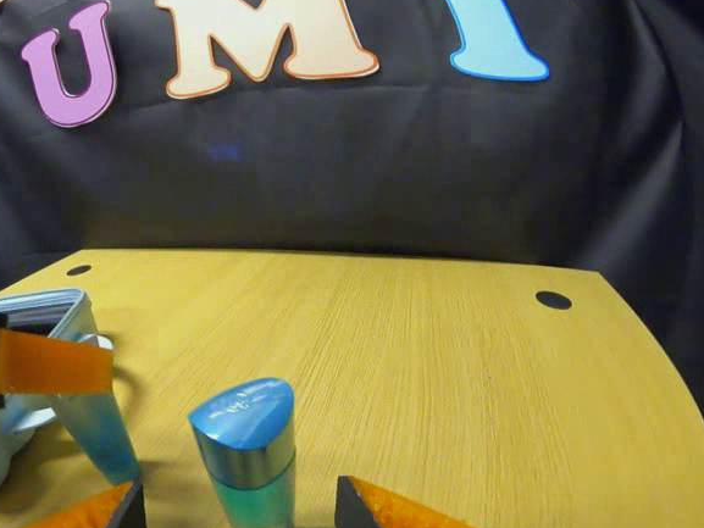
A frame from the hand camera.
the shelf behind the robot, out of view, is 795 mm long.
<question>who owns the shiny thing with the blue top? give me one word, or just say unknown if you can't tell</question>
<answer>unknown</answer>
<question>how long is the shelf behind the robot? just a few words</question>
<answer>795 mm long</answer>
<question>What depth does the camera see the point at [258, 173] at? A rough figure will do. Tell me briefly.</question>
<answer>Roughly 69 centimetres.</answer>
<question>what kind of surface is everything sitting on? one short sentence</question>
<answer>it's a light wood-grain tabletop.</answer>
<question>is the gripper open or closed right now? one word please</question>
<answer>open</answer>
